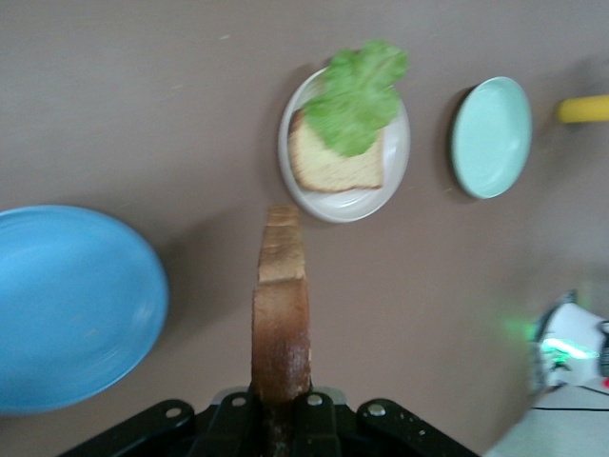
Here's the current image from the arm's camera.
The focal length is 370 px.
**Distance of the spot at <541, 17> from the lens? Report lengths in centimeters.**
66.2 centimeters

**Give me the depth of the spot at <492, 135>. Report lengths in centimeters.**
64.2 centimeters

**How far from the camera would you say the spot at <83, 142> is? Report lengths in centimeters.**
35.0 centimeters

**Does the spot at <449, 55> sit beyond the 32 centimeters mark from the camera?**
yep

